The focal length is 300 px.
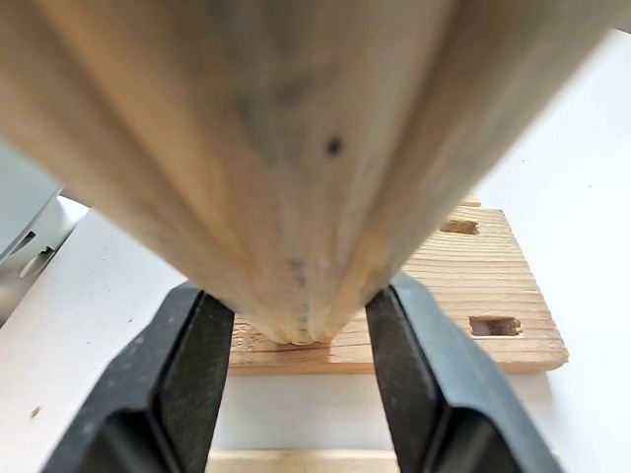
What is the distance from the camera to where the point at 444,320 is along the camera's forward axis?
65 mm

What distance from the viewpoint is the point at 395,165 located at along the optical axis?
1.90 inches

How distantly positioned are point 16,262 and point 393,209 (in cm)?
26.2

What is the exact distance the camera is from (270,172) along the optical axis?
46 mm

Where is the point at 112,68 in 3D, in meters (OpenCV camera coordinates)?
(-0.024, -0.022, 0.035)

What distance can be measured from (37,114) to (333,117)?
0.038m

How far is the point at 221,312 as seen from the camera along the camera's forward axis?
7.9cm

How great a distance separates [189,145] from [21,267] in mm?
249

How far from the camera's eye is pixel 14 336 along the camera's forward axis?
7.47 inches

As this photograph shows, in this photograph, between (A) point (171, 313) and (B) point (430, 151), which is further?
(A) point (171, 313)

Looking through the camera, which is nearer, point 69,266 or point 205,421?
point 205,421

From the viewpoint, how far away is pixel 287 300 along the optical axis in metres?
0.070

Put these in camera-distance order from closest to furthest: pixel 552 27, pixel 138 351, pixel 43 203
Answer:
pixel 552 27 < pixel 138 351 < pixel 43 203

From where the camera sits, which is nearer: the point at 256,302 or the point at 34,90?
the point at 34,90

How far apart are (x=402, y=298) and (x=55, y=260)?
0.257 meters

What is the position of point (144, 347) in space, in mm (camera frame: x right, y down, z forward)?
(-34, 19, 61)

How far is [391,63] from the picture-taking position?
3.8cm

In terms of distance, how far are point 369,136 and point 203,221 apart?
31 mm

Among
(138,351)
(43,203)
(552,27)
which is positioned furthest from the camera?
(43,203)

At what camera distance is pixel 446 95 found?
3.8cm

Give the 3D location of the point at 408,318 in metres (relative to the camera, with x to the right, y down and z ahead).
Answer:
(0.021, 0.014, 0.064)

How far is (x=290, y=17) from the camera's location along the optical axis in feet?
0.107

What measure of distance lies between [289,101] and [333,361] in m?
0.110
